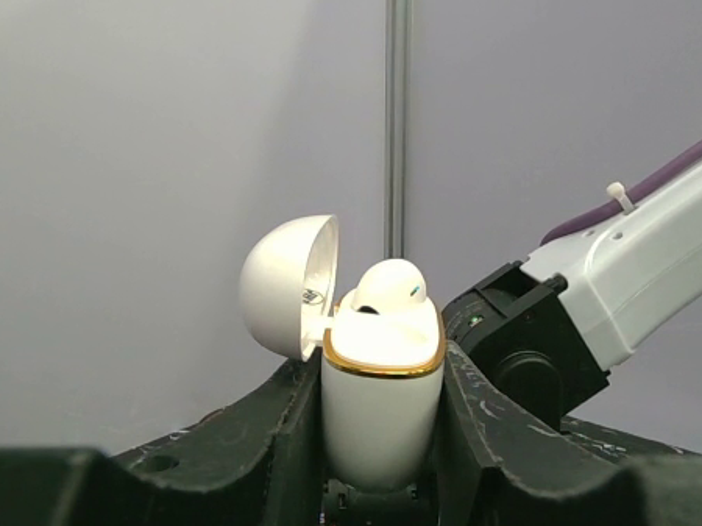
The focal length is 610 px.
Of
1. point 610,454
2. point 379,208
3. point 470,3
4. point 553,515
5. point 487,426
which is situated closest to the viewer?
point 553,515

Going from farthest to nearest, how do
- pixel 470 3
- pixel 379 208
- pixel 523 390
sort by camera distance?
pixel 379 208, pixel 470 3, pixel 523 390

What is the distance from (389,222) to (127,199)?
1.562 ft

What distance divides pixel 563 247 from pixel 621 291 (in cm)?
3.9

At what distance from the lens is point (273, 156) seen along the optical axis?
0.867 meters

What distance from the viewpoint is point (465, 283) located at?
990mm

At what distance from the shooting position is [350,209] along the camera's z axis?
99.8cm

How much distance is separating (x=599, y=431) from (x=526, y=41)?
556 mm

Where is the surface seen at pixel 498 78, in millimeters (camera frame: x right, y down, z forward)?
(222, -277, 908)

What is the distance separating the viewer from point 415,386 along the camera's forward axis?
0.104 metres

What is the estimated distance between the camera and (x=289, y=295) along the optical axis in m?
0.113

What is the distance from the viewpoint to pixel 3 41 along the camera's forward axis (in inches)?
23.64

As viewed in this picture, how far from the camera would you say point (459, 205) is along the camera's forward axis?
3.220 ft

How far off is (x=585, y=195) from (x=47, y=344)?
70.3 cm

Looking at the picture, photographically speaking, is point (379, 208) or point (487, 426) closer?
point (487, 426)

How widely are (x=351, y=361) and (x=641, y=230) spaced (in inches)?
8.76

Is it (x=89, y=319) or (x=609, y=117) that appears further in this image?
(x=609, y=117)

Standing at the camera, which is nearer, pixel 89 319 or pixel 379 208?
pixel 89 319

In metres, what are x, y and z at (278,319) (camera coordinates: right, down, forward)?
(-0.013, 0.011, 0.115)

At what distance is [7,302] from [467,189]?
651 mm

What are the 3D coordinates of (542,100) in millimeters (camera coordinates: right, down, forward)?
(276, -234, 867)

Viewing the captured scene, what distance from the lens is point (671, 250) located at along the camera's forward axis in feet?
0.909

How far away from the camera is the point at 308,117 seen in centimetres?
90.5
